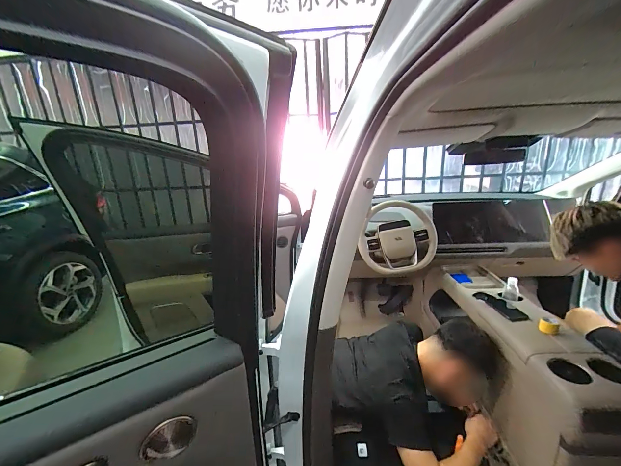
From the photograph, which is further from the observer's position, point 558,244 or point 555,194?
point 555,194

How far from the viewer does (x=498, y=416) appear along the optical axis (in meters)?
1.052

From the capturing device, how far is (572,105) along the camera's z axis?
0.842 m

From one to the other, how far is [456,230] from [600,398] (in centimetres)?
151.1

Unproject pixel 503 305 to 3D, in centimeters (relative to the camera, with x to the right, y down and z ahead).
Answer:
(84.0, 31.8, 125.5)

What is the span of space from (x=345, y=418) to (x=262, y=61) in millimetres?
1284

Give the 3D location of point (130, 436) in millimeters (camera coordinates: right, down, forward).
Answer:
(-282, 319, 450)

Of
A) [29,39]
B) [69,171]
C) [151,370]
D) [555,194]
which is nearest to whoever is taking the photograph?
[29,39]

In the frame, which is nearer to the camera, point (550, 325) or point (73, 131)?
point (550, 325)

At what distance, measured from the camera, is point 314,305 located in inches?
25.06

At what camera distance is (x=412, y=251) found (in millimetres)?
1377

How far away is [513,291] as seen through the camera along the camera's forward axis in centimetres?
124.2

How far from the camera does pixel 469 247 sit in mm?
1497

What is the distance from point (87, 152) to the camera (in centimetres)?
120.4

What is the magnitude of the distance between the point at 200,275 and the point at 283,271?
46.5 centimetres

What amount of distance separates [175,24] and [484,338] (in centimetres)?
117.9

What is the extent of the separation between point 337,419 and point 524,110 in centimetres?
129.1

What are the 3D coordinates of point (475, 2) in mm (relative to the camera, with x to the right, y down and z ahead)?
(115, -161, 200)

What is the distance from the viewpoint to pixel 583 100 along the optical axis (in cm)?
80.9

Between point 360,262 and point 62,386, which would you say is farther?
point 360,262

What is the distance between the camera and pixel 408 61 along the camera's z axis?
350mm

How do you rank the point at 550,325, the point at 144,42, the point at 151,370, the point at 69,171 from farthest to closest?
the point at 69,171, the point at 550,325, the point at 151,370, the point at 144,42

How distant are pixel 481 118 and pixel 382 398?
100.3 centimetres
